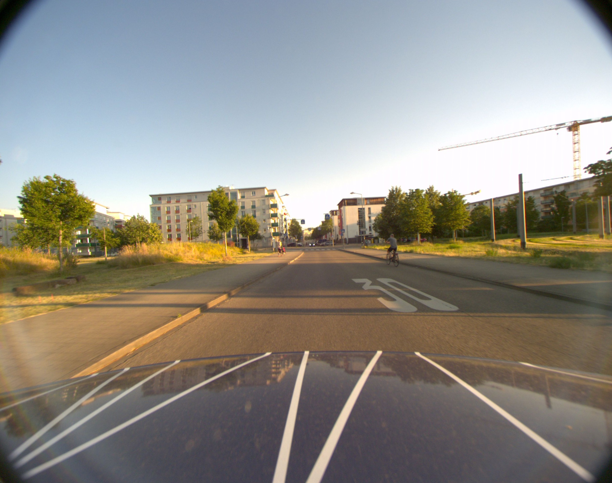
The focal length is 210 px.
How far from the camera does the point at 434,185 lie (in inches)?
1697

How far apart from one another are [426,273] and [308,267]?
655cm

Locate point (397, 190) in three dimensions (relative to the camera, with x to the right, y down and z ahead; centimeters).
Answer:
(1662, -985, 3941)

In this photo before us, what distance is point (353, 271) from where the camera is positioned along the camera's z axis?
10823 millimetres

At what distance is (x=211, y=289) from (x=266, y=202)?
59.5m

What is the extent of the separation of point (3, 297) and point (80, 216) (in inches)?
326

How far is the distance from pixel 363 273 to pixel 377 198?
217 ft

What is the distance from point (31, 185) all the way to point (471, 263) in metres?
23.8

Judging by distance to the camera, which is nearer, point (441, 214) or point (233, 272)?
point (233, 272)

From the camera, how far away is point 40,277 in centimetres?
1334

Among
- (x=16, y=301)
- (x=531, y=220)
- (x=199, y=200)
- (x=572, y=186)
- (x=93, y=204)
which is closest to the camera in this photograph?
(x=16, y=301)

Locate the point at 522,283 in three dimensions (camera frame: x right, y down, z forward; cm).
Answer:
(679, 123, 678)

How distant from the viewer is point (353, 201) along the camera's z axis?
7063 centimetres

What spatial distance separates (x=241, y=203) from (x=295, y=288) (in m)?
62.0

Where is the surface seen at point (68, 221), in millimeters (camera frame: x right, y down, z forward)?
(-14705, -1364, 13237)

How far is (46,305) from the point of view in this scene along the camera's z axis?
5909 millimetres

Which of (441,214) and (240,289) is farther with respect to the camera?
(441,214)

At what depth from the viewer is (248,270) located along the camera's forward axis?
11873 millimetres

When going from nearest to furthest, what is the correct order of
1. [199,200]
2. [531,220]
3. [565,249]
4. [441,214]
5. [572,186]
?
[565,249] < [441,214] < [531,220] < [199,200] < [572,186]

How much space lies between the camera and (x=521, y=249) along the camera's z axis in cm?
1847

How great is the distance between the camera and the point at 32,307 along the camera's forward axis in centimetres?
570

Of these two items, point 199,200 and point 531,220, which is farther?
point 199,200

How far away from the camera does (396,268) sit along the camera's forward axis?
11.6 m
